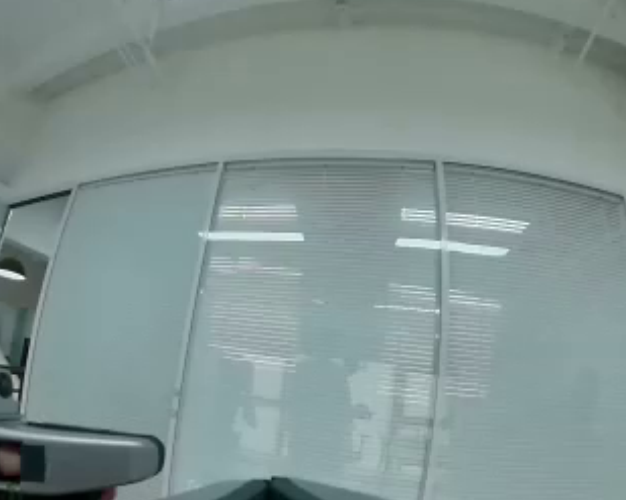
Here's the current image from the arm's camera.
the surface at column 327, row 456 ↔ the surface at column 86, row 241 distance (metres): 1.82
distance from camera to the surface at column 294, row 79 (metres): 1.87
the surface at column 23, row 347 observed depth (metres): 1.48
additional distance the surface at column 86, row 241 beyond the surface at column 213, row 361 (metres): 0.41
